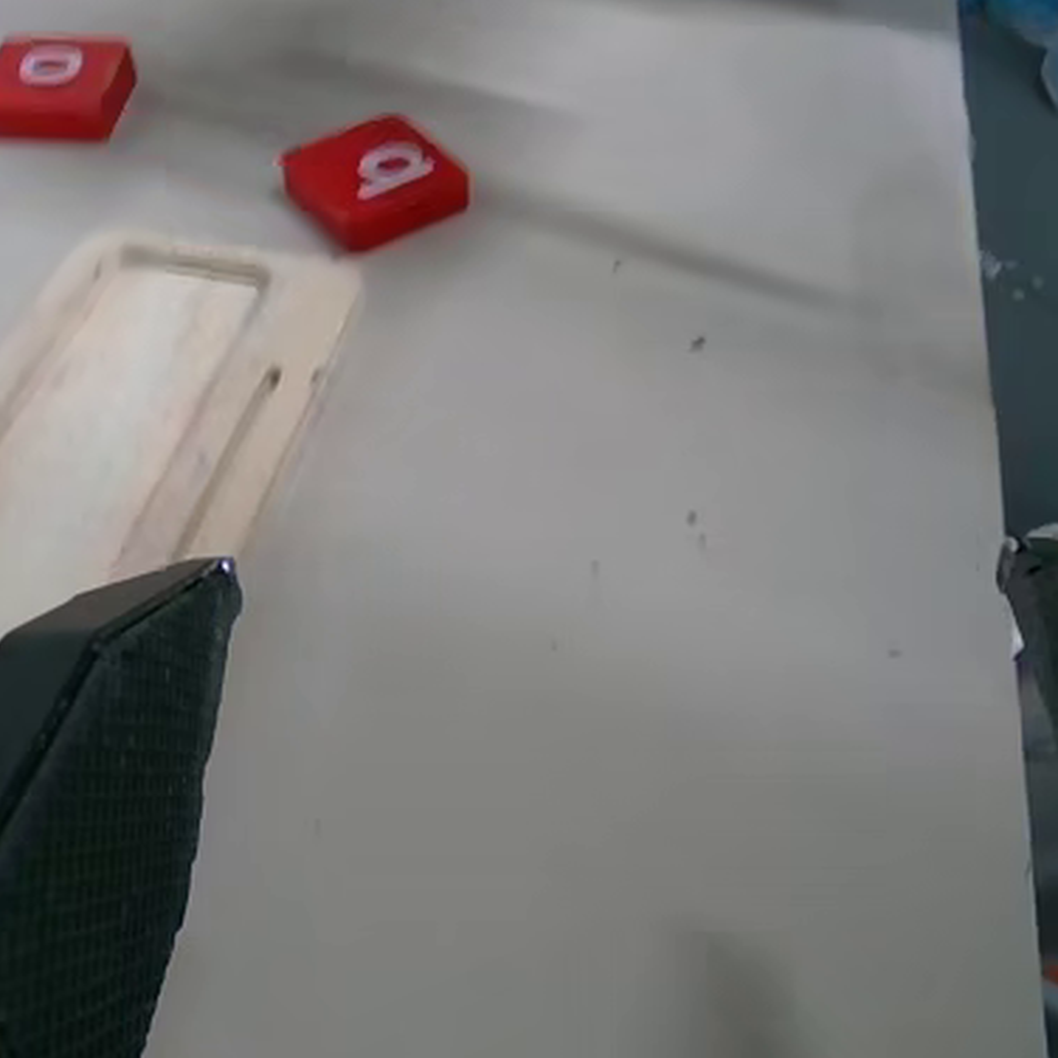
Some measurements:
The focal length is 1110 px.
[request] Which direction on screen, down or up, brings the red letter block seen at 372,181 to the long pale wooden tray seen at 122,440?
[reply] down
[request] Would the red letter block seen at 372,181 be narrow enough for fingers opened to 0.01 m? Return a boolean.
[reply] false
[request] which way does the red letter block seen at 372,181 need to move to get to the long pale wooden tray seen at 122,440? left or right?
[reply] left
